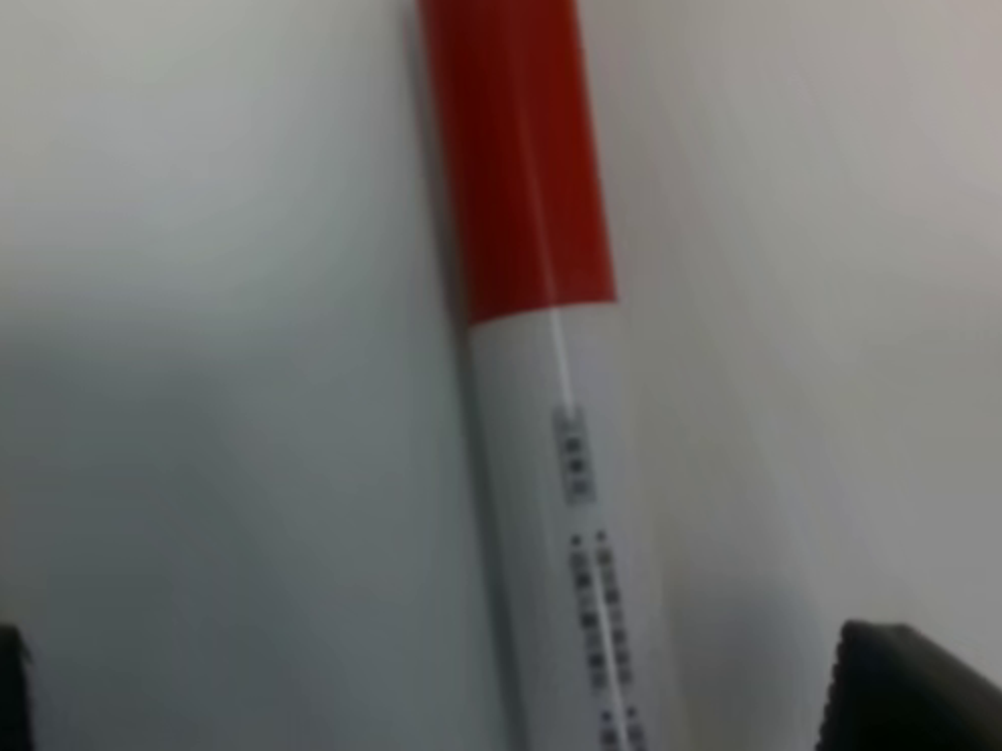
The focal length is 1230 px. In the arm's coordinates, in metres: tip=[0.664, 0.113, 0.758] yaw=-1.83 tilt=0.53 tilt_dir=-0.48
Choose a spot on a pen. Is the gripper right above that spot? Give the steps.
Pen: pixel (561, 446)
Going straight down, the gripper lands at: (416, 700)
Gap right in the picture: about 0.011 m
Gap up in the picture: about 0.026 m
Picture right, in the arm's axes = (cos(yaw), sin(yaw)) = (cos(-1.83), sin(-1.83)) = (-0.256, -0.967)
Picture up, in the arm's axes = (-sin(yaw), cos(yaw)) = (0.967, -0.256)
Move = gap right * picture right + gap up * picture up = 0.011 * (-0.256, -0.967) + 0.026 * (0.967, -0.256) = (0.022, -0.017) m
Goal = tip + move = (0.664, 0.113) + (0.022, -0.017) = (0.686, 0.096) m
Distance to move = sqrt(0.022^2 + (-0.017)^2) = 0.028 m
Lined up (within 0.02 m)? 0.028 >= 0.02, so no
